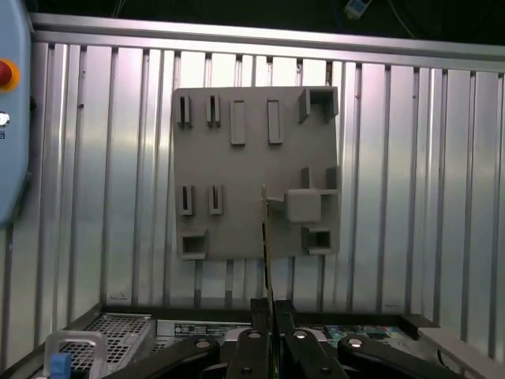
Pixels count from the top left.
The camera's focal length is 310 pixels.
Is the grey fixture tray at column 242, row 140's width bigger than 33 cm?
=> no
